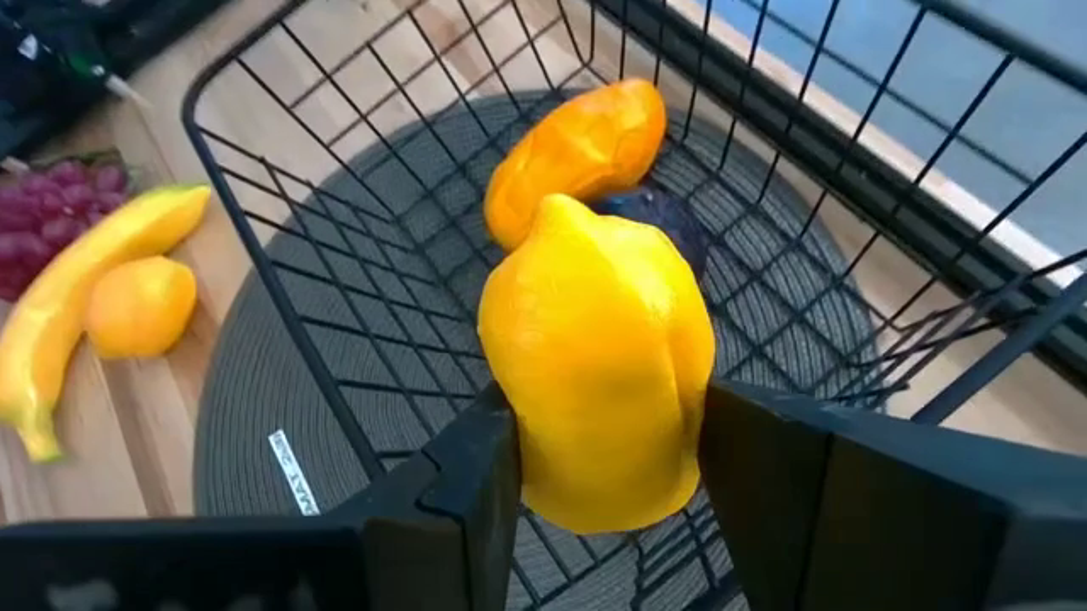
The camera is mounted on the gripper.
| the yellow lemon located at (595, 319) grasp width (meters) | 0.039 |
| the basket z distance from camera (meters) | 0.275 |
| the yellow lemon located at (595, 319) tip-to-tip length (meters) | 0.063 |
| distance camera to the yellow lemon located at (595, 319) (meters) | 0.088 |
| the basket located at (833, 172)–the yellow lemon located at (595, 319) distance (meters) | 0.240 |
